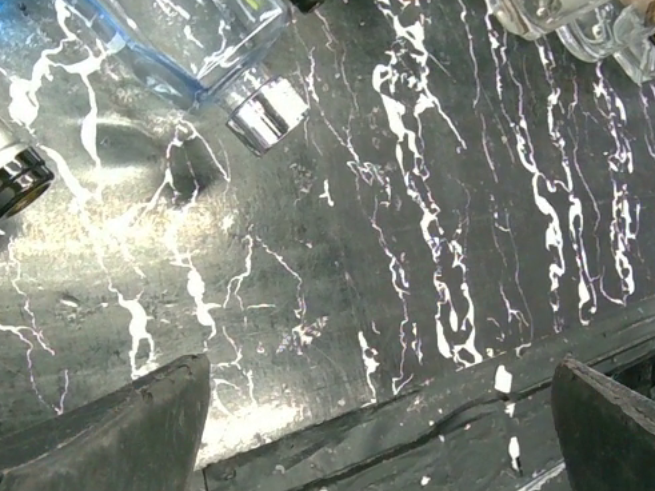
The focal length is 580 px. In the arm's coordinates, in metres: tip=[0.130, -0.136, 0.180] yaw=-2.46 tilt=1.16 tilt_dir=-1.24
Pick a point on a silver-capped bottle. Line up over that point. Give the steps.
Silver-capped bottle: at (191, 30)
Where the gripper would land: (163, 381)
Offset right in the picture: about -0.025 m (measured parallel to the ground, though from here the point appears right of the landing spot)
Offset up in the picture: about 0.135 m
Picture right, in the arm's axes = (cos(yaw), sin(yaw)) = (cos(-2.46), sin(-2.46)) = (-0.777, -0.630)
Picture up, in the arm's axes = (-sin(yaw), cos(yaw)) = (0.630, -0.777)
Move = offset right * picture right + offset up * picture up = -0.025 * (-0.777, -0.630) + 0.135 * (0.630, -0.777) = (0.104, -0.089) m
New position = tip + move = (0.130, -0.136) + (0.104, -0.089) = (0.234, -0.225) m
Length of the move = sqrt(0.104^2 + (-0.089)^2) = 0.137 m
Already lined up (within 0.02 m)? 0.137 >= 0.02, so no
